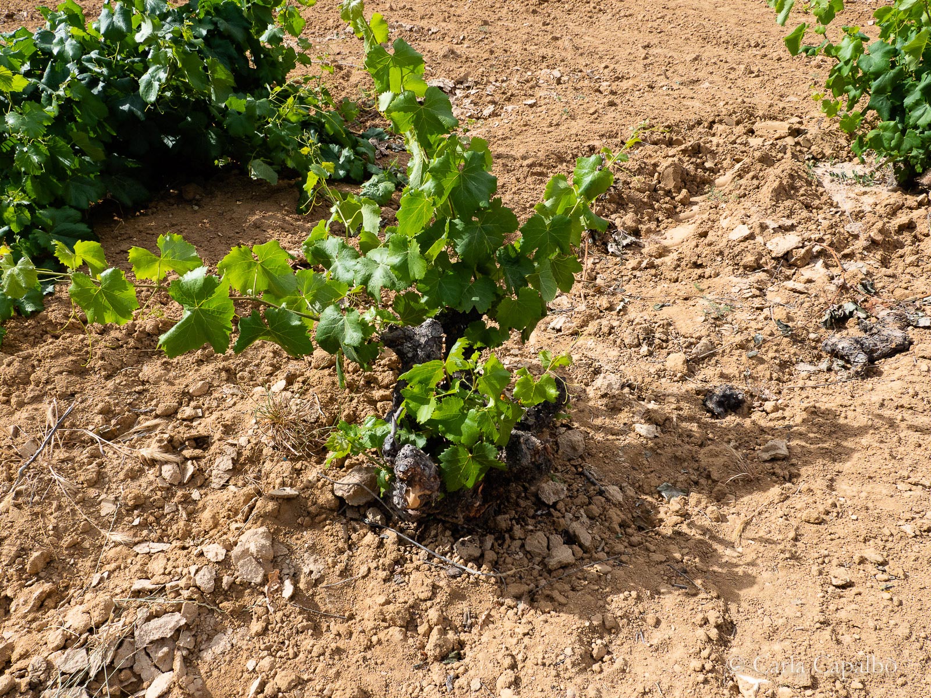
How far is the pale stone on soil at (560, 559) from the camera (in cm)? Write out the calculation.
Edges: (545, 562), (572, 553)
Real span ≈ 9.8 cm
Span in pixels = √((572 - 545)² + (562 - 553)²) = 28 px
Focal length ≈ 680 px
Depth = focal length · real span / span in pixels = 680 · 9.8 / 28 = 238.0 cm
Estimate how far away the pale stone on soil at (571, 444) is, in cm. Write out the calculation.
Edges: (571, 429), (571, 460)
Real span ≈ 11.9 cm
Span in pixels = 460 - 429 = 31 px
Depth = focal length · real span / span in pixels = 680 · 11.9 / 31 = 261.0 cm
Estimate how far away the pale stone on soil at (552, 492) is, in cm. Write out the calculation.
Edges: (537, 492), (567, 492)
Real span ≈ 10.8 cm
Span in pixels = 567 - 537 = 30 px
Depth = focal length · real span / span in pixels = 680 · 10.8 / 30 = 244.8 cm
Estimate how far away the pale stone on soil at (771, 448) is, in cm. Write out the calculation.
Edges: (757, 453), (788, 450)
Real span ≈ 12.0 cm
Span in pixels = √((788 - 757)² + (453 - 450)²) = 31 px
Depth = focal length · real span / span in pixels = 680 · 12.0 / 31 = 263.2 cm
